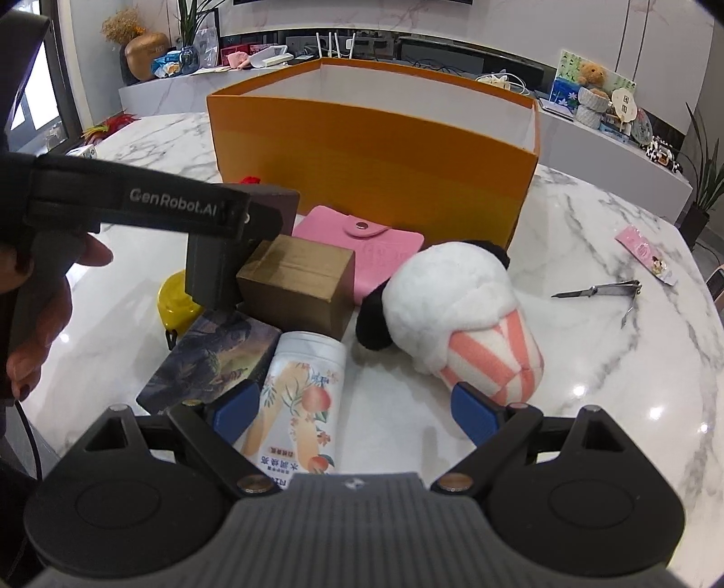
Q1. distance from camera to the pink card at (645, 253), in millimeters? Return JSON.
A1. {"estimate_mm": 311}

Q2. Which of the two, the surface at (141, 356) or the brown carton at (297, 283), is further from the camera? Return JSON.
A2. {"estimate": "surface at (141, 356)"}

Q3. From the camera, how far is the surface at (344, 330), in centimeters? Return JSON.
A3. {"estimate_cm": 22.3}

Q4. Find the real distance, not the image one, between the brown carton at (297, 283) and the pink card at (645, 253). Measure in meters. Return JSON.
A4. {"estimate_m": 0.424}

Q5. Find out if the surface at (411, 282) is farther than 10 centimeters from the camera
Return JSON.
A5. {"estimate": true}

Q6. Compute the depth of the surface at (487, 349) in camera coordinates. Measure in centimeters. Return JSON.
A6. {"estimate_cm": 15.4}

